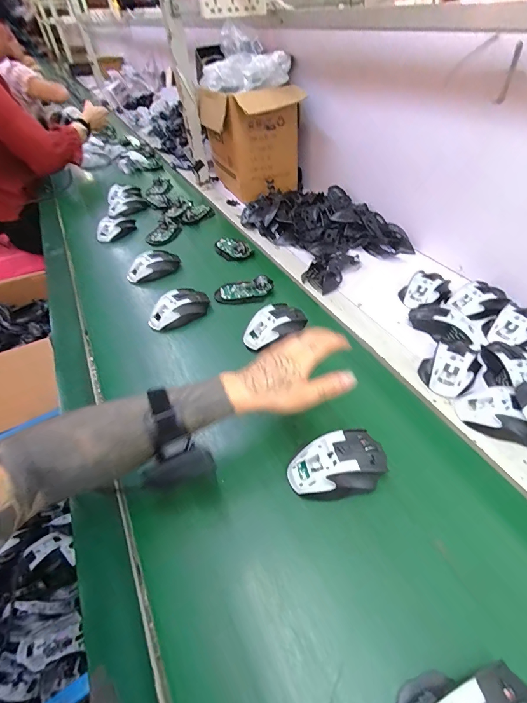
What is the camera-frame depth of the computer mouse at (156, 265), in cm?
77.1
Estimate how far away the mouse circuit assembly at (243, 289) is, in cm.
70.8
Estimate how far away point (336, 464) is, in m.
0.40
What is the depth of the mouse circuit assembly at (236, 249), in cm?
83.6
